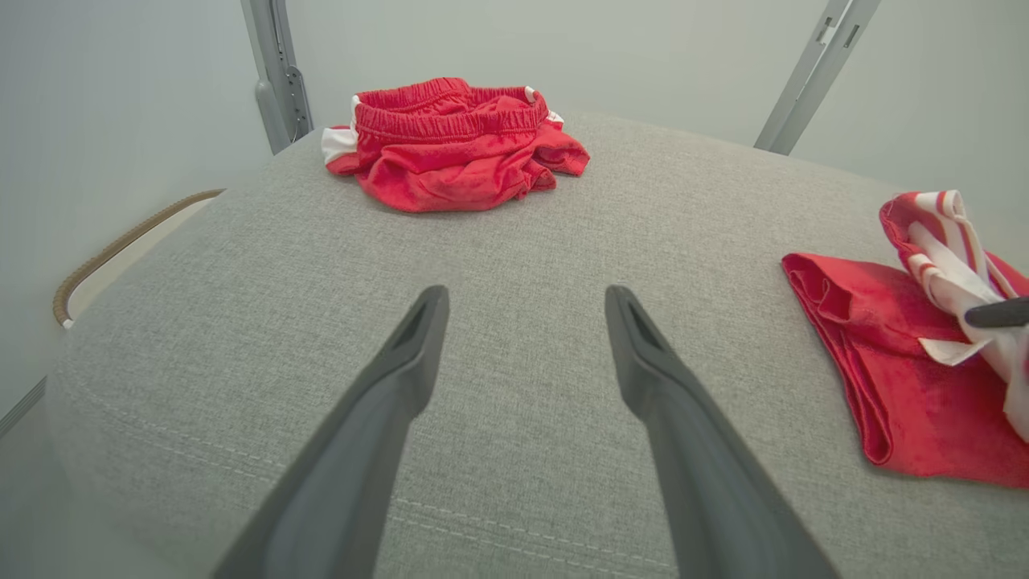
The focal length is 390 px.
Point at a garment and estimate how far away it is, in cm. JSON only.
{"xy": [448, 145], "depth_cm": 27.5}
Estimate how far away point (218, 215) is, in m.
0.28
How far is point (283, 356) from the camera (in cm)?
20.2
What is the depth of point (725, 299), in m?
0.25
